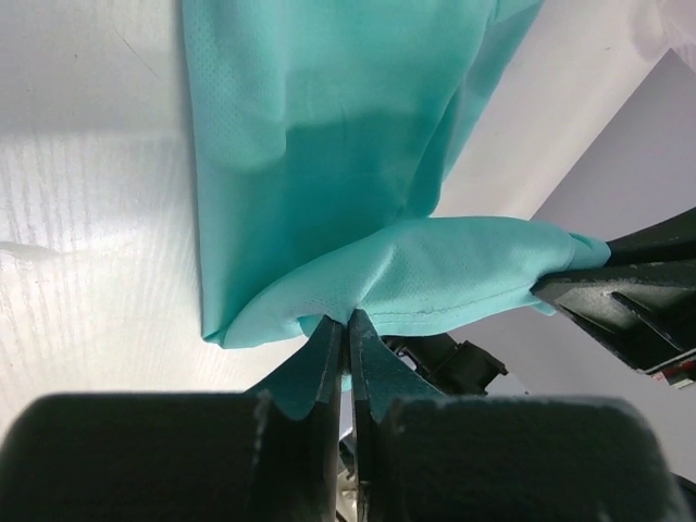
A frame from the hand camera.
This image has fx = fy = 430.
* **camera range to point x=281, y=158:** 16.9 centimetres
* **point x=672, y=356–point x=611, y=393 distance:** 68.2 centimetres
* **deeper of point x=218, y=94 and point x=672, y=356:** point x=672, y=356
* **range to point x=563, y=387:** 83.9 centimetres
